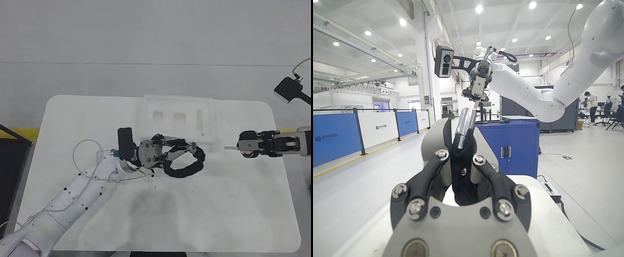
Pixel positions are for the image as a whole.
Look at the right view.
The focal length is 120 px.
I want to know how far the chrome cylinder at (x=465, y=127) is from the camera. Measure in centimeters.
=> 13cm
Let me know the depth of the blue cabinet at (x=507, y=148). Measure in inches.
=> 44in
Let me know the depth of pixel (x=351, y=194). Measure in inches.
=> 54in
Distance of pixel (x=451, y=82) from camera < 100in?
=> No
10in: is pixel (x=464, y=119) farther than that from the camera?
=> No
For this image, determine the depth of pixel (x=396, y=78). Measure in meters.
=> 5.97m
